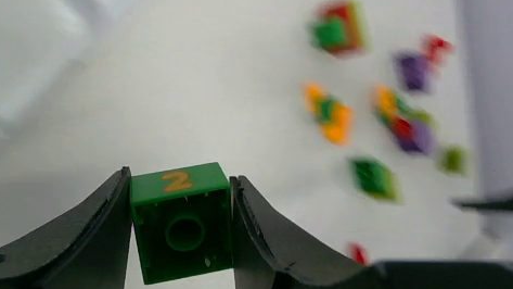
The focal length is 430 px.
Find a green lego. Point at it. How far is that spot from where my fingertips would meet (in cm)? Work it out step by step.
Where the fingertips would meet: at (182, 181), depth ~ 14.9 cm
Green lego: at (180, 206), depth ~ 13.0 cm
Ahead = object depth - fingertip depth = 13.0 - 14.9 = -1.9 cm
Right of the fingertips ~ 0.0 cm
Down from the fingertips ~ 0.6 cm
Total distance = sqrt(ahead**2 + right**2 + down**2) = sqrt((-1.9)**2 + 0.0**2 + 0.6**2) = 2.0 cm
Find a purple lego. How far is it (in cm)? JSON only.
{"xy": [411, 63], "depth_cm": 60.5}
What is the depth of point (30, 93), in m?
0.294
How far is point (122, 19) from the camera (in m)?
0.343
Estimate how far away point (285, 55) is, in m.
0.468
